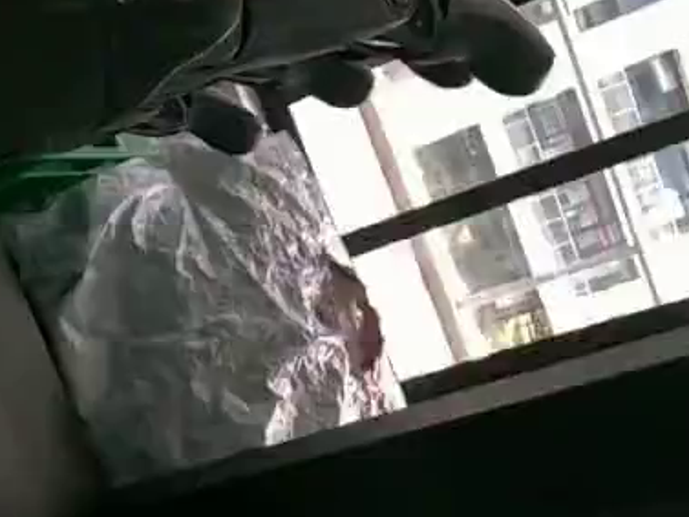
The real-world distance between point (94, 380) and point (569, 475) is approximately 24 centimeters.
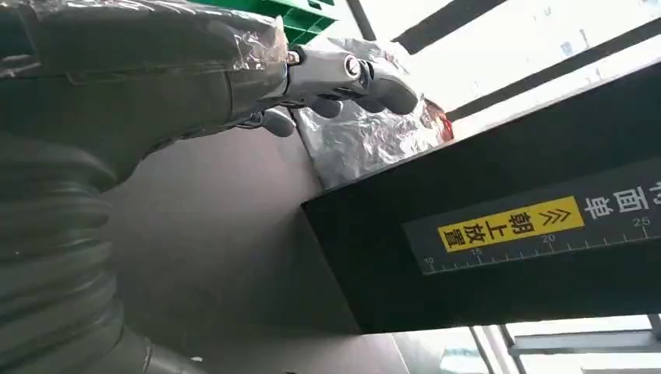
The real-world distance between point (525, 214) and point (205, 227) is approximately 21 centimeters.
